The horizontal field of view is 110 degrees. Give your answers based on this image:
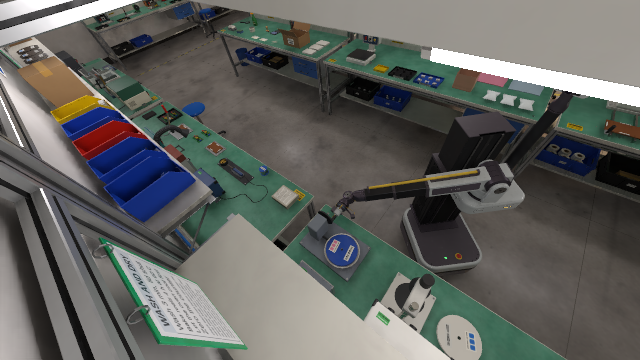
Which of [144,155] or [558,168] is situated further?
[558,168]

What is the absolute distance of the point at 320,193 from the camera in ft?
8.328

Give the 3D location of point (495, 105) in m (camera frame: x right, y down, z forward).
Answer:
(1.503, -0.638, 1.941)

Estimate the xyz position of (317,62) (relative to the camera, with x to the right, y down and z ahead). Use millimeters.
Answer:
(-32, -1484, 2863)

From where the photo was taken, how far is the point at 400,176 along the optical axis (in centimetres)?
257.0

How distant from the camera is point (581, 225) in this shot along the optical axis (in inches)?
80.23

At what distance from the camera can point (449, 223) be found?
190.5cm

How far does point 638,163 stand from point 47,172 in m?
3.730

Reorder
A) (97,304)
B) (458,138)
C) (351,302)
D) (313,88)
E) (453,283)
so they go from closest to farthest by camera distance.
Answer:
1. (97,304)
2. (351,302)
3. (458,138)
4. (453,283)
5. (313,88)

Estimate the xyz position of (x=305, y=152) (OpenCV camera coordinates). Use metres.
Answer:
(-0.189, -0.359, 2.959)

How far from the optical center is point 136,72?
503.0 cm

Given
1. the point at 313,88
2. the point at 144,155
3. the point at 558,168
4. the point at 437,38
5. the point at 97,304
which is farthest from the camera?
the point at 313,88

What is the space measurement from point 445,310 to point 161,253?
120.8cm

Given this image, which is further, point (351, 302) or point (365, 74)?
point (365, 74)

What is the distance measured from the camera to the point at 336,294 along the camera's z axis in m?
1.169

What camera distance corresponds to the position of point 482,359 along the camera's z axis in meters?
0.960

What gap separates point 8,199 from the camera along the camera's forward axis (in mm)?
370

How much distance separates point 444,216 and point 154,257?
1.899 metres

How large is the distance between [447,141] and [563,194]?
6.176ft

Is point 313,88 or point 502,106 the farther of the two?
point 313,88

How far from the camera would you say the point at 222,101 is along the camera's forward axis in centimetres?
393.0

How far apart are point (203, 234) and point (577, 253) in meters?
2.955

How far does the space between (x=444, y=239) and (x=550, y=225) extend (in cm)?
111.9
